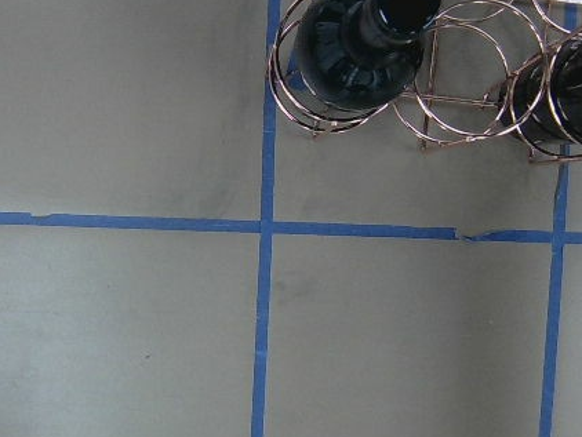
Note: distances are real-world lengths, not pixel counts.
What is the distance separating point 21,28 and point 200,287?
0.25m

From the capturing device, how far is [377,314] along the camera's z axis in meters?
0.52

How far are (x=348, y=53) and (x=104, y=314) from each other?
0.30 metres

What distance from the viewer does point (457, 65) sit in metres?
0.52

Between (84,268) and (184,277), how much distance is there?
0.265ft

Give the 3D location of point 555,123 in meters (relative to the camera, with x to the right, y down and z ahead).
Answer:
(0.175, -0.063, 0.439)

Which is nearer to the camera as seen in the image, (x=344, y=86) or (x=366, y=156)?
(x=344, y=86)

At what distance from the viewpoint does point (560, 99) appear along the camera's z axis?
415 millimetres

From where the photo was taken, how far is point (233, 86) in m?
0.51

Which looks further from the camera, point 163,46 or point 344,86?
point 163,46

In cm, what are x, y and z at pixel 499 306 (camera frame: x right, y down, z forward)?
(17.0, 7.3, 53.2)

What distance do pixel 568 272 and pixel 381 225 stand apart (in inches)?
6.25

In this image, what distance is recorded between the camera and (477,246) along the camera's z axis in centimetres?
52.9

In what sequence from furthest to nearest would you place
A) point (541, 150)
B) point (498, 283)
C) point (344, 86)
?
1. point (498, 283)
2. point (541, 150)
3. point (344, 86)

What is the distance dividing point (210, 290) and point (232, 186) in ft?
0.28

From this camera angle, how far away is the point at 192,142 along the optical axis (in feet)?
1.68

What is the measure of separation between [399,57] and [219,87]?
20.4 centimetres

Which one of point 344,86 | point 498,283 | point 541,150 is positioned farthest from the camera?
point 498,283

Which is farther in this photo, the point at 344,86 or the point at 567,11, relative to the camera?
the point at 567,11

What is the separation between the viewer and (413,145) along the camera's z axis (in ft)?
1.72

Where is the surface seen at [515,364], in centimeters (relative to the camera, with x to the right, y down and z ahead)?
(18.4, 12.1, 53.4)

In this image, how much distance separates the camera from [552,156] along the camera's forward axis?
0.52 m

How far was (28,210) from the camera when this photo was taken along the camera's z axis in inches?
19.74
